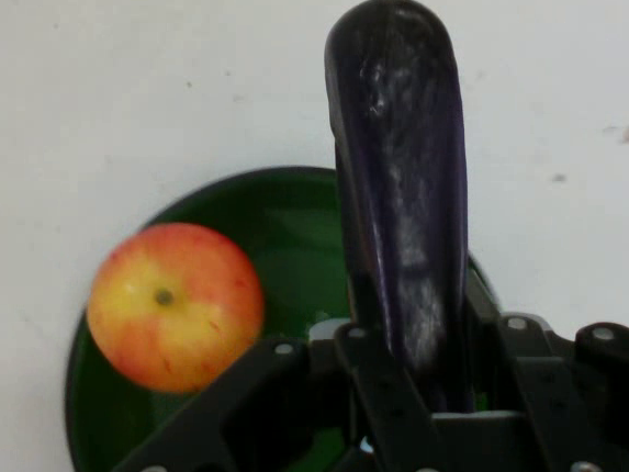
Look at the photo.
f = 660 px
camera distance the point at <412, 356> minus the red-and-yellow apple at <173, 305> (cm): -13.1
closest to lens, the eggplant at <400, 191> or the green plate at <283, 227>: eggplant
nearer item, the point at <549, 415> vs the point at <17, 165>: point at <549, 415>
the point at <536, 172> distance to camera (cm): 38.0
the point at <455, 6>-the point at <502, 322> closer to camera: point at <502, 322>
